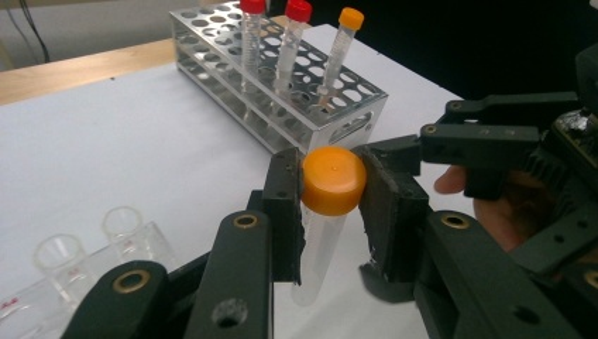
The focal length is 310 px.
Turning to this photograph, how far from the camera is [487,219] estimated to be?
0.551 feet

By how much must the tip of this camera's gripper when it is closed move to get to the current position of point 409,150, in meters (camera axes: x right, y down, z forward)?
(0.046, -0.016, 0.042)

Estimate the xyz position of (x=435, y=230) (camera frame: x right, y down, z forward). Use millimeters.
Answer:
(30, 14, 67)

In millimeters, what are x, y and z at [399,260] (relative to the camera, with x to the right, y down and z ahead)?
(27, 24, 80)

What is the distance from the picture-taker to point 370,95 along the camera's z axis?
29.2cm

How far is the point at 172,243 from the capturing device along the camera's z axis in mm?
235

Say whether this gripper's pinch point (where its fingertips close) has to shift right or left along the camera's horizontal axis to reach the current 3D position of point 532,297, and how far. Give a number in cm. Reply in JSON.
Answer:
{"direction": "right", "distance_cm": 2.7}

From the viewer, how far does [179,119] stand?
0.331 meters

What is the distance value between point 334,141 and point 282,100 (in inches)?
2.38

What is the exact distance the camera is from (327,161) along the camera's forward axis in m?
0.103

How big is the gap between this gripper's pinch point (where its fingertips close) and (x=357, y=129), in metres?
0.197

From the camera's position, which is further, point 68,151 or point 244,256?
point 68,151

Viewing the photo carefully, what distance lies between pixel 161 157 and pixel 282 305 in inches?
6.96

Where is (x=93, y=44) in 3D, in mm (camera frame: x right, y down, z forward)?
(-1094, -666, 1626)

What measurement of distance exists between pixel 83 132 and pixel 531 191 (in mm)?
361

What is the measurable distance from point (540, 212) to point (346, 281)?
135 mm

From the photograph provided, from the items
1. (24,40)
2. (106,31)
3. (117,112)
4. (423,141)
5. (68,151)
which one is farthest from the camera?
(106,31)

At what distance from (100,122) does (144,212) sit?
12.7cm

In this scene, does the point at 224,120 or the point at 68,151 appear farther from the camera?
the point at 224,120

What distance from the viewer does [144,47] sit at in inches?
17.92

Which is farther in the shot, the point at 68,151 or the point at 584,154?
the point at 68,151

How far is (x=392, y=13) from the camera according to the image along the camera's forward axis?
1.043 m

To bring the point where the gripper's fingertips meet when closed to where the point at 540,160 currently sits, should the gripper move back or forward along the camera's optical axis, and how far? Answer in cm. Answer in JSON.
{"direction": "forward", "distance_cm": 2.0}

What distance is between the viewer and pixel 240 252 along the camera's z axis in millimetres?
61

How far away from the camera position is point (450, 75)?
947 millimetres

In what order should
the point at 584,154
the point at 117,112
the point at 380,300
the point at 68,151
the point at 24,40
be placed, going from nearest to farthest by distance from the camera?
the point at 584,154, the point at 380,300, the point at 68,151, the point at 117,112, the point at 24,40
